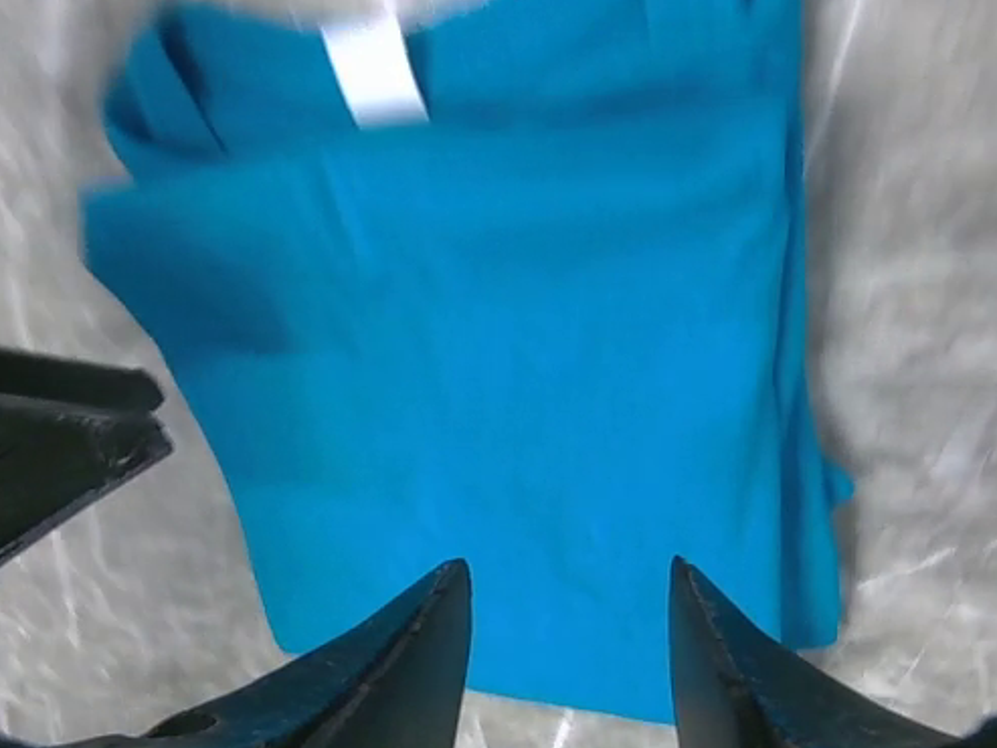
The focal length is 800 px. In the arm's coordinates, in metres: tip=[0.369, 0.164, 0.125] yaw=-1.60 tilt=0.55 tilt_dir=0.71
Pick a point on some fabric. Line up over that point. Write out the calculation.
Fabric: pixel (494, 336)
Going straight down, the gripper lands at: (697, 412)
Offset right in the image ~ -0.064 m
Offset up in the image ~ 0.014 m
Image right, in the arm's axes = (cos(yaw), sin(yaw)) = (cos(-1.60), sin(-1.60)) = (-0.029, -1.000)
Image up, in the arm's axes = (-sin(yaw), cos(yaw)) = (1.000, -0.029)
Move = offset right * image right + offset up * image up = -0.064 * (-0.029, -1.000) + 0.014 * (1.000, -0.029) = (0.016, 0.064) m
Target = tip + move = (0.369, 0.164) + (0.016, 0.064) = (0.385, 0.228) m
Length of the move = sqrt(0.016**2 + 0.064**2) = 0.066 m
Already lined up (within 0.02 m)? 0.066 >= 0.02, so no
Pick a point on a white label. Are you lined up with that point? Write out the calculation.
White label: pixel (369, 49)
Going straight down, the gripper lands at: (697, 412)
Offset right in the image ~ -0.104 m
Offset up in the image ~ 0.090 m
Image right, in the arm's axes = (cos(yaw), sin(yaw)) = (cos(-1.60), sin(-1.60)) = (-0.029, -1.000)
Image up, in the arm's axes = (-sin(yaw), cos(yaw)) = (1.000, -0.029)
Move = offset right * image right + offset up * image up = -0.104 * (-0.029, -1.000) + 0.090 * (1.000, -0.029) = (0.093, 0.101) m
Target = tip + move = (0.369, 0.164) + (0.093, 0.101) = (0.462, 0.265) m
Length of the move = sqrt(0.093**2 + 0.101**2) = 0.137 m
Lined up (within 0.02 m)? 0.137 >= 0.02, so no
